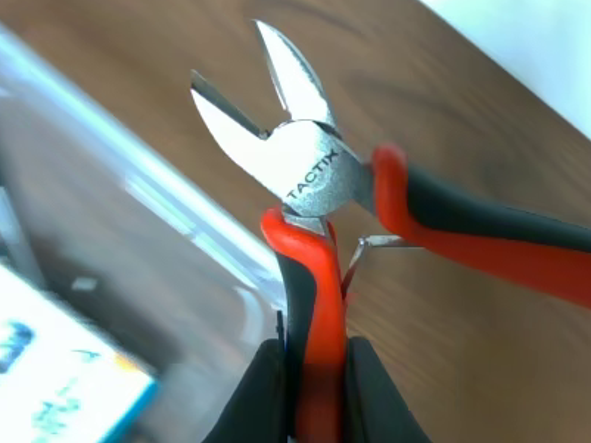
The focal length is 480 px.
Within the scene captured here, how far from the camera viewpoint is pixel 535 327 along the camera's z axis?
15.32 inches

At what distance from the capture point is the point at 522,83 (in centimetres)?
41.5

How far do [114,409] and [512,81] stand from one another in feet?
1.333

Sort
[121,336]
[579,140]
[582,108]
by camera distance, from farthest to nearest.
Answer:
[579,140] > [582,108] > [121,336]

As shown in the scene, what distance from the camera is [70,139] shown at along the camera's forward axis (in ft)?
1.127

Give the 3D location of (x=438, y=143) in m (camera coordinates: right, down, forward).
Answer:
(0.121, -0.066, 0.397)

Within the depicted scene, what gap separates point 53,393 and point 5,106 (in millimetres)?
200

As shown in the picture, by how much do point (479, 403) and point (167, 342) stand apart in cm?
24.1

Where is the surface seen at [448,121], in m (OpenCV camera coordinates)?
(0.131, -0.086, 0.401)

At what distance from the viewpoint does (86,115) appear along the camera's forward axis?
34.8cm

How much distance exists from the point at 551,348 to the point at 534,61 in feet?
0.781

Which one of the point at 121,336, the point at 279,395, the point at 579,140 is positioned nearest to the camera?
the point at 279,395

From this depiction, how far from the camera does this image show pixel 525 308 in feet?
1.279

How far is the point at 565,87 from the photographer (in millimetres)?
385

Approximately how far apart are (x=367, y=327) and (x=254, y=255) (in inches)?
4.00

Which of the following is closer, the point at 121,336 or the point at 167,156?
the point at 121,336

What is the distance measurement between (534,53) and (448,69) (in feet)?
0.225

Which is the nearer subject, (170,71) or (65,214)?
(65,214)

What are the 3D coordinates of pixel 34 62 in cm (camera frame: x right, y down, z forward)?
(-18.9, -11.6, 34.6)

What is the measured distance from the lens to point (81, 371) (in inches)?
11.40

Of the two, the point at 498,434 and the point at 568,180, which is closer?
the point at 498,434

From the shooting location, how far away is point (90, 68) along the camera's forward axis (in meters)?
0.353

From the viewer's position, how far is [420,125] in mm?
396
